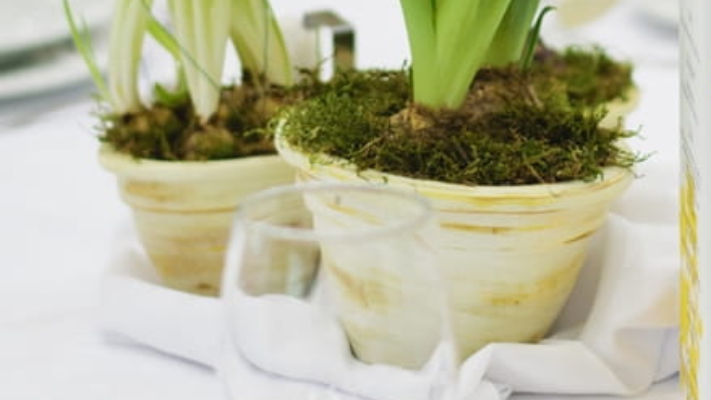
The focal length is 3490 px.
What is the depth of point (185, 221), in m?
1.475
